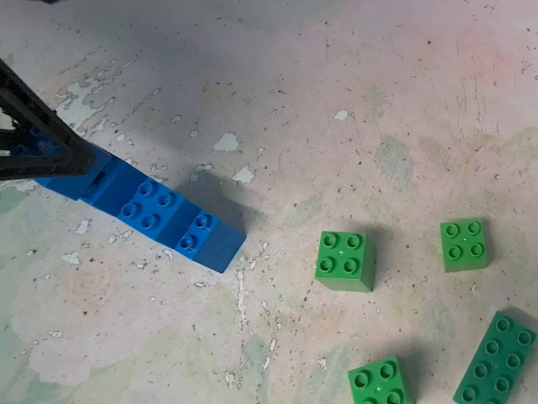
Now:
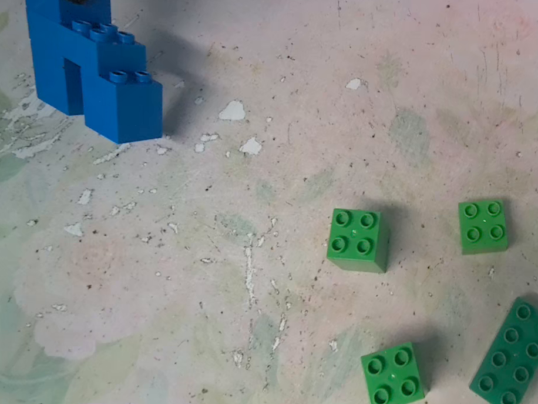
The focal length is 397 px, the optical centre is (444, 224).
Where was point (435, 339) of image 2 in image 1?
[420, 353]
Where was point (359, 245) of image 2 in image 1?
[346, 265]
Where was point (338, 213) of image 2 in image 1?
[326, 236]
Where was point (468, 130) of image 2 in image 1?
[450, 156]
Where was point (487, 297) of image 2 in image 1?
[470, 312]
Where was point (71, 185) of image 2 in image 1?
[70, 215]
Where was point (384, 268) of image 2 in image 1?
[370, 287]
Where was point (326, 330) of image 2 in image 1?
[315, 348]
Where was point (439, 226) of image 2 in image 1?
[422, 245]
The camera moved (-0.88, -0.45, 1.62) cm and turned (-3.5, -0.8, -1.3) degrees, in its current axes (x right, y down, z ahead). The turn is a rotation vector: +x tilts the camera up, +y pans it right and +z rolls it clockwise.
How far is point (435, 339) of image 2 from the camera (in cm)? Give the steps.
Match in image 1: (420, 353)
Lens distortion: small, but non-square pixels can throw off triangulation
Depth by eye ≈ 27.5 cm
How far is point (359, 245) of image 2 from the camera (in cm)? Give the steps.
Match in image 1: (346, 265)
Lens distortion: small
Corrected for the turn = (346, 265) rotated by (3.5, 0.8, 1.3) degrees = (352, 238)
Parallax in x = 352 − 359 = -7 px, too small to triangulate
Depth by eye ≈ 25.5 cm
